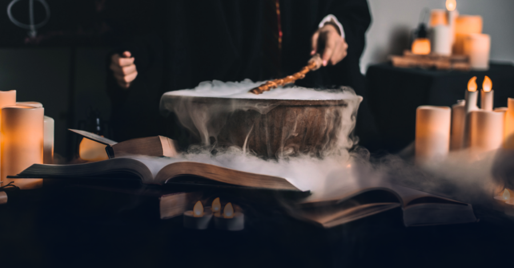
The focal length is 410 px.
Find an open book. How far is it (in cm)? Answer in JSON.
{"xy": [160, 173], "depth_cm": 57.6}
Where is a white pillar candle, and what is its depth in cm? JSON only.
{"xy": [432, 132], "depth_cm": 77.0}
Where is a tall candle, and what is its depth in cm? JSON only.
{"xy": [470, 107], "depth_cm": 74.6}
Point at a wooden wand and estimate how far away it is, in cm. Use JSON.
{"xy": [290, 78], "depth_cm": 84.8}
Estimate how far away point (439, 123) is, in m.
0.762
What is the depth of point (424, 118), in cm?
77.5
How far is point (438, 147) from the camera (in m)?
0.773
